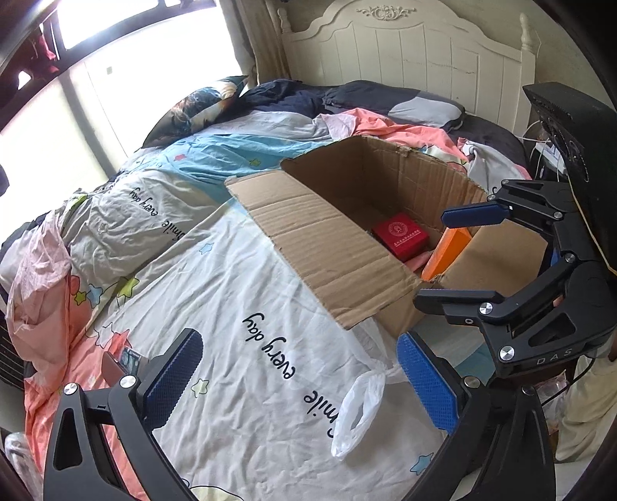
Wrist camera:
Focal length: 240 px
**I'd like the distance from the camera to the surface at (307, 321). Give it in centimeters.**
32.9 cm

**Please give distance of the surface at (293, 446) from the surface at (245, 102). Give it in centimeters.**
93.9 cm

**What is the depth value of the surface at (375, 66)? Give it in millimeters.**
882 mm

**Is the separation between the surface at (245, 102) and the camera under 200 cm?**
yes

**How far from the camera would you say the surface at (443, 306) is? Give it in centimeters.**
11.1 cm

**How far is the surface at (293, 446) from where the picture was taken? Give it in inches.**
8.8 in

